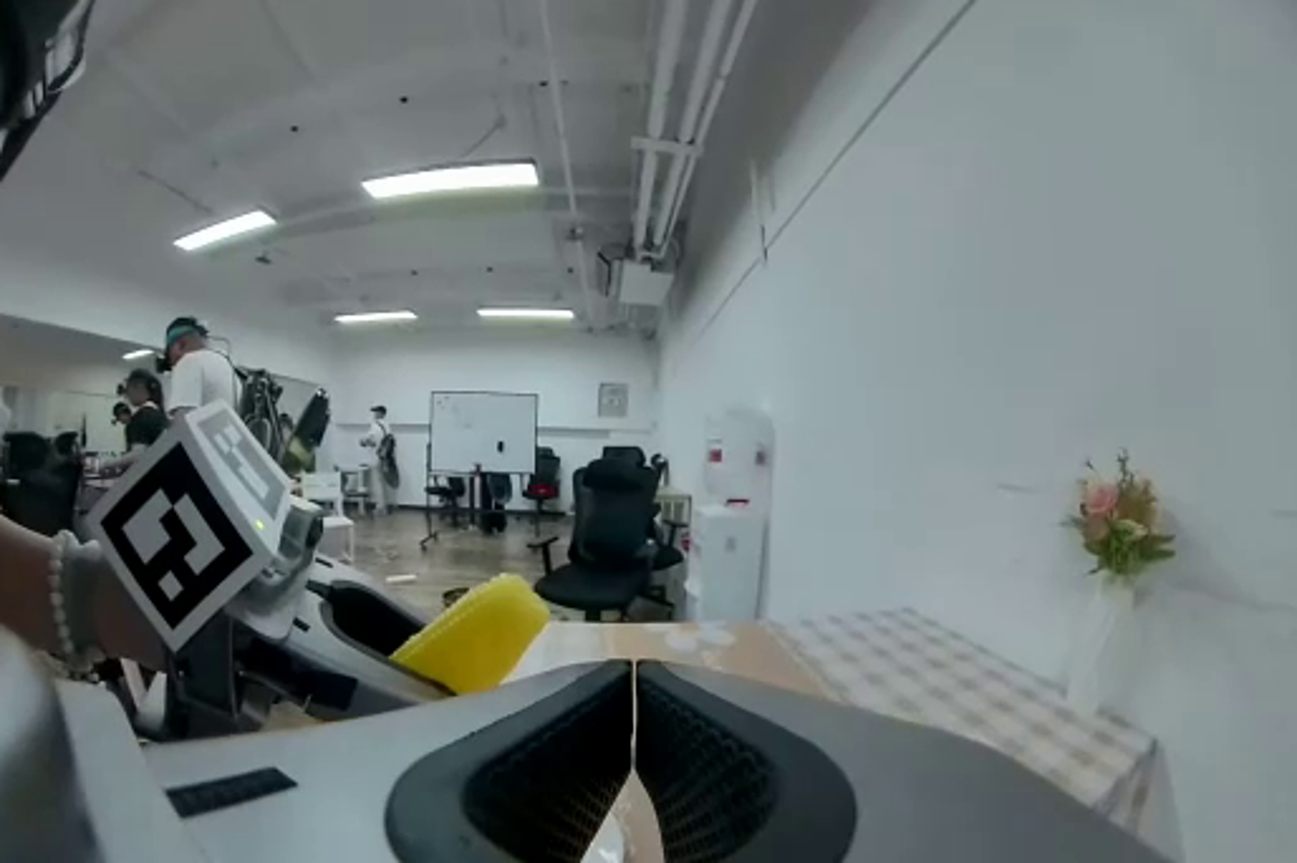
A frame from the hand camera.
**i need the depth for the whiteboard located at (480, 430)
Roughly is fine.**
148 inches

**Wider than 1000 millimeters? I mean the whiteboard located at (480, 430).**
nope

